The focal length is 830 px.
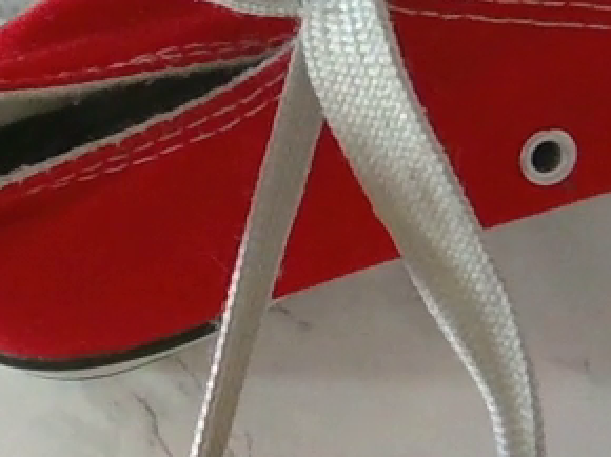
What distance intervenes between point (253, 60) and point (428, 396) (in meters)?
0.077

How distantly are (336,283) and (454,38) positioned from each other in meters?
0.059

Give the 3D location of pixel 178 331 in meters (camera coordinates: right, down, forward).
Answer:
(-0.019, 0.016, 0.123)

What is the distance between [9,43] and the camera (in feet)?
0.394

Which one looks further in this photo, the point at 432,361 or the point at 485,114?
the point at 432,361

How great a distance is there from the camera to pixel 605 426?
15.9 cm

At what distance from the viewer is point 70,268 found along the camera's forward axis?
11.0 cm

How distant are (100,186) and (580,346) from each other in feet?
0.322

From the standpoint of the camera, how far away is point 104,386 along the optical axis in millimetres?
156

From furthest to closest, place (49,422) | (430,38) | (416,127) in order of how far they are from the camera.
(49,422) → (430,38) → (416,127)

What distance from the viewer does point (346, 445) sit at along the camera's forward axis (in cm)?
15.6

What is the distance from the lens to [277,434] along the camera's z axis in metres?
0.156

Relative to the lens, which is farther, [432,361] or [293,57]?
[432,361]

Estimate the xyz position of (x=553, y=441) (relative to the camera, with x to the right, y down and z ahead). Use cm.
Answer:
(4.4, 3.9, 15.8)

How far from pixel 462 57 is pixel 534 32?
0.010 metres

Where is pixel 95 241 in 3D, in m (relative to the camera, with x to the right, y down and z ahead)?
(-0.028, 0.002, 0.109)

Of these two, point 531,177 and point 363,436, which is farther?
point 363,436

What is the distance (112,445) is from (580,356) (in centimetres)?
8.9

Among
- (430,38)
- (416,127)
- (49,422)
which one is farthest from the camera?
(49,422)

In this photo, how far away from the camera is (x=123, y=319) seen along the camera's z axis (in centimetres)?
11.7

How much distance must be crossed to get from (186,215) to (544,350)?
0.081 metres

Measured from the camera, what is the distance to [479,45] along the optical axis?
118mm

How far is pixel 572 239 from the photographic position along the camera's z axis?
0.165 meters
